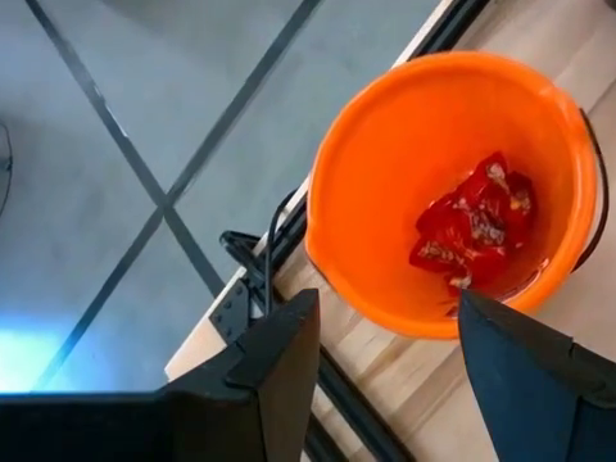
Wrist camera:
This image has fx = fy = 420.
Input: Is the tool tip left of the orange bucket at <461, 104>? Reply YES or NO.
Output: YES
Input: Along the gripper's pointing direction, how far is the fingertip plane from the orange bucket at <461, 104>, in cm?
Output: 19.0 cm
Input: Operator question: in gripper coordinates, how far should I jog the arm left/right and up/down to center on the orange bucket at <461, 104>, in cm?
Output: right: 6.1 cm, up: 4.3 cm
